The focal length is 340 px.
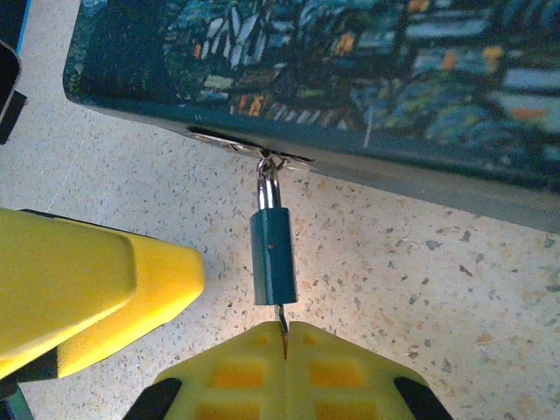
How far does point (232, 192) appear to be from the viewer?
0.17m

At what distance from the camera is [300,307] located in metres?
0.14

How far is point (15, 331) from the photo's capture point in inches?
2.38

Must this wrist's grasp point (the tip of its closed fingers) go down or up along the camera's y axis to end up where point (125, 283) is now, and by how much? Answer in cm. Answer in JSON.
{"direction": "up", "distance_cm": 1.9}

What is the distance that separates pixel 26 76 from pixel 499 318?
587 mm

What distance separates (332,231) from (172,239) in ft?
0.34

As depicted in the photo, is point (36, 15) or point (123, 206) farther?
point (36, 15)

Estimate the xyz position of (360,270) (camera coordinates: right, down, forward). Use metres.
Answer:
(0.028, 0.020, 0.122)

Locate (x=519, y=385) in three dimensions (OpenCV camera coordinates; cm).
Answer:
(6.3, 4.5, 8.9)

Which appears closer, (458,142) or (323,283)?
(458,142)

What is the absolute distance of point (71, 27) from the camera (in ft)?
1.20

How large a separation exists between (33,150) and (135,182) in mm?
253

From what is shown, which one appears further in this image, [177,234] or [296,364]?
[177,234]

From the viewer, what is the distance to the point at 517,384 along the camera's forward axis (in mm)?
90

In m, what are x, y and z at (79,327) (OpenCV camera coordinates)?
(-0.041, 0.023, 0.069)

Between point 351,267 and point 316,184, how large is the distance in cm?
3.6

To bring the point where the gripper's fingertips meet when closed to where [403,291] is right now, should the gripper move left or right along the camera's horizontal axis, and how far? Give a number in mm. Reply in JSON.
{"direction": "right", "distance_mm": 39}

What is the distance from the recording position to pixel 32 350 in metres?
0.07

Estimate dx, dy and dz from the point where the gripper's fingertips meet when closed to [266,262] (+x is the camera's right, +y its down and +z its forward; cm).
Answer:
(-0.5, -2.3, -0.8)

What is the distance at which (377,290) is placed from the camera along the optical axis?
0.12 m

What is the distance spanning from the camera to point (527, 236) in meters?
0.09

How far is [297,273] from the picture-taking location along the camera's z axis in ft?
0.45

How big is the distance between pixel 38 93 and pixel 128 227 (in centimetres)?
31.1

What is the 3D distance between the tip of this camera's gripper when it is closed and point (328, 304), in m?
0.04

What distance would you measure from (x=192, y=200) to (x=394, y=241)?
0.377ft

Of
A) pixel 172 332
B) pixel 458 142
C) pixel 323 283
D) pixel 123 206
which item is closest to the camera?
pixel 458 142

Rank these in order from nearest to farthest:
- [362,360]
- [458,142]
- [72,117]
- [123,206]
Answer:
[458,142] → [362,360] → [123,206] → [72,117]
